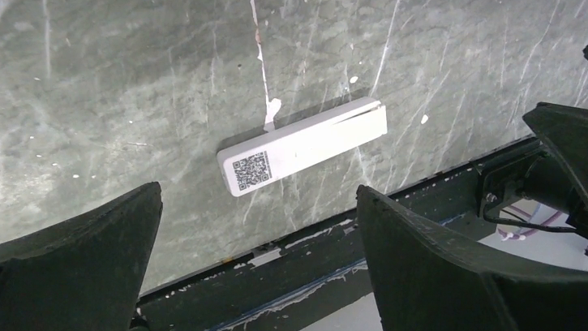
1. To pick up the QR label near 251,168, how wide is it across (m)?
about 0.027m
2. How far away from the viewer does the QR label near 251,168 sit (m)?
about 0.273m
